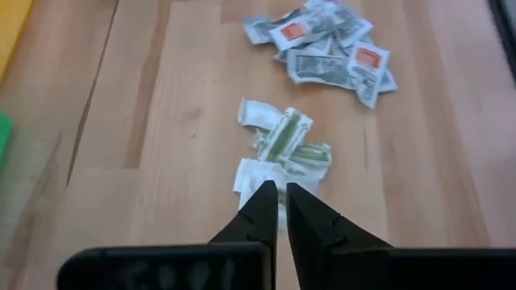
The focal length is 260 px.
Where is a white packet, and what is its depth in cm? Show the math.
Location: (369, 56)
Edge pixels: (348, 69), (381, 79)
Apparent span = sqrt((381 - 348)^2 + (79 - 69)^2) = 34 px
Real span ≈ 3.0 cm
Distance = focal length * real span / apparent span = 260 * 3.0 / 34 = 22.9 cm
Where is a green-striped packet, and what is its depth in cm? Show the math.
Location: (285, 137)
Edge pixels: (267, 160), (302, 114)
Apparent span = sqrt((302 - 267)^2 + (160 - 114)^2) = 58 px
Real span ≈ 4.1 cm
Distance = focal length * real span / apparent span = 260 * 4.1 / 58 = 18.4 cm
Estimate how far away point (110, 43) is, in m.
0.21
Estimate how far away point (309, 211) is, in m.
0.08
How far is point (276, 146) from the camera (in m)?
0.19
